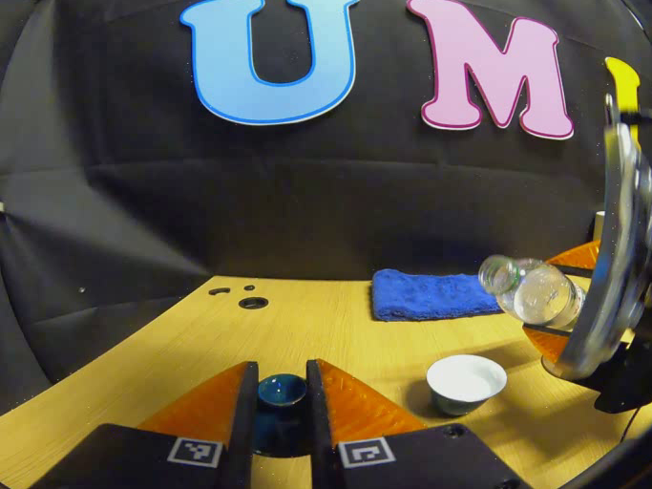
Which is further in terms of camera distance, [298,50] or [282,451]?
[298,50]

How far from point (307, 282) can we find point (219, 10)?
65.4 cm

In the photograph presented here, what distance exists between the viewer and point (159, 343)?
385 mm

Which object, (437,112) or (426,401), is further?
(437,112)

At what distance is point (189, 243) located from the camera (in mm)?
606

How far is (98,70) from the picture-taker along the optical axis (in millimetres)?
398

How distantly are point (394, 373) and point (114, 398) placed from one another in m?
0.330

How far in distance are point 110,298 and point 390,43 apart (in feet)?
2.743

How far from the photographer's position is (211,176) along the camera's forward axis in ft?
1.711

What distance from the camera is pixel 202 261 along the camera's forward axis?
64.1 cm

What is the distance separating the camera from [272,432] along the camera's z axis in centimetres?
10.1

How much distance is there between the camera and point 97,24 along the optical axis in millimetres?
347

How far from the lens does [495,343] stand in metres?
0.377

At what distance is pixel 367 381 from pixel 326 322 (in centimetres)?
17.1

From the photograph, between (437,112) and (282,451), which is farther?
(437,112)

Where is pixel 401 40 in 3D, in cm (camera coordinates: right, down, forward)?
(14.8, -38.6, 40.3)

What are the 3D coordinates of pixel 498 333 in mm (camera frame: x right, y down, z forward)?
(272, 158, 402)

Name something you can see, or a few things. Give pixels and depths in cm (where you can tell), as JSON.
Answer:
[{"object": "wooden table", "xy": [199, 351], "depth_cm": 37.8}, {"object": "open teacup", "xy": [466, 377], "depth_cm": 26.5}, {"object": "dark blue teacup lid", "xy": [281, 396], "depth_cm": 11.5}, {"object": "folded blue towel", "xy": [432, 294], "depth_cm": 53.0}, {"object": "bottle", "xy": [528, 291]}]
